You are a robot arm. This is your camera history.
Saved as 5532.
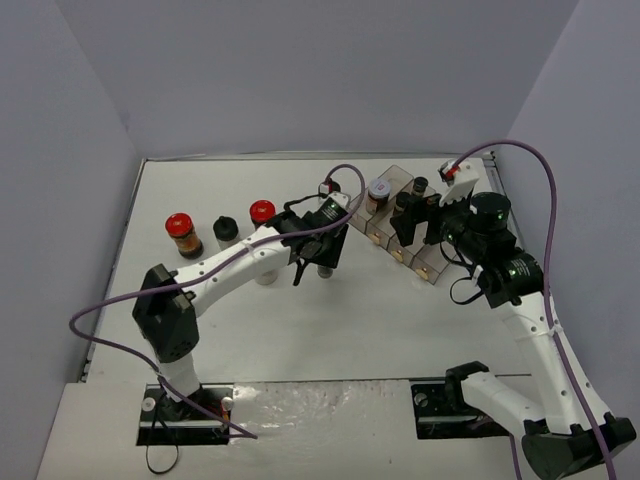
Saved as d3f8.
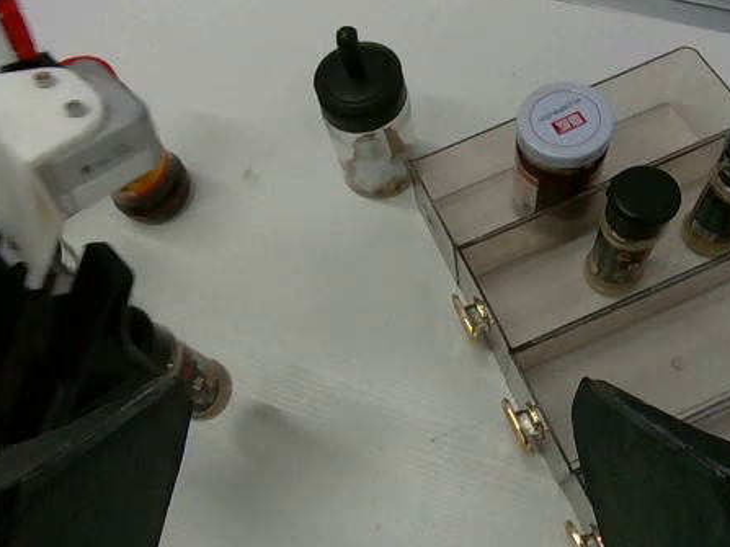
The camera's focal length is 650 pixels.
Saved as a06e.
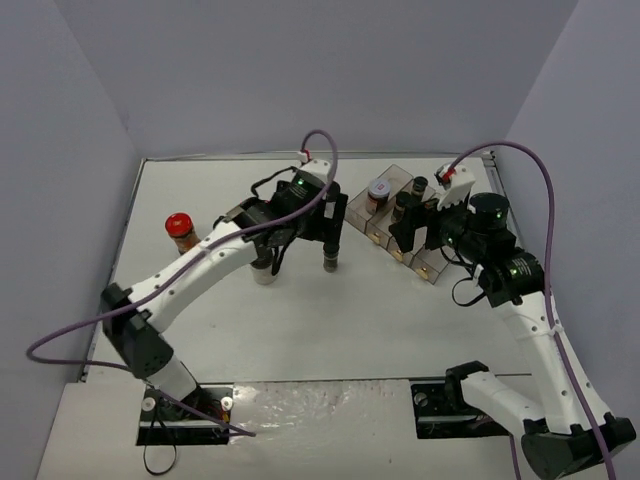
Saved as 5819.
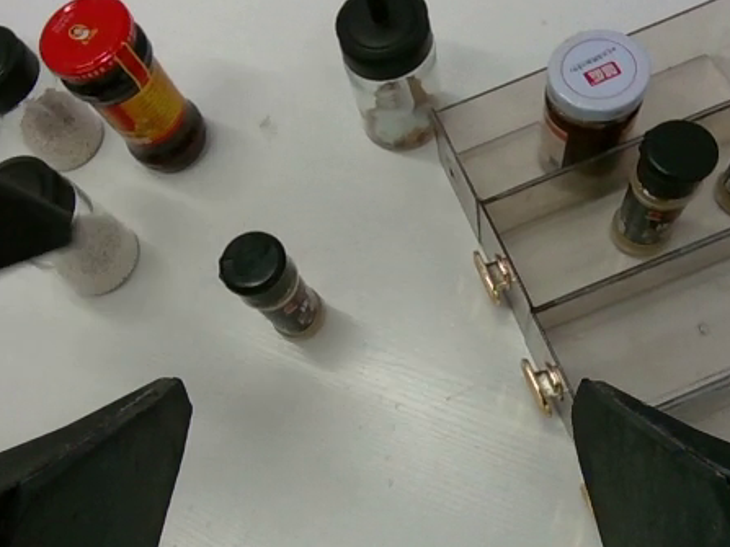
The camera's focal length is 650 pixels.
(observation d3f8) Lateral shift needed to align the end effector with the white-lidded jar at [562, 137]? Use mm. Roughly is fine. Right: 115 millimetres.
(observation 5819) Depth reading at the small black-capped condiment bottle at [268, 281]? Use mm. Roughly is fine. Around 369 millimetres.
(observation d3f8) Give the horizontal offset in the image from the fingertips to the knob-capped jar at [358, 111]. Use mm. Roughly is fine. Left: 14 millimetres.
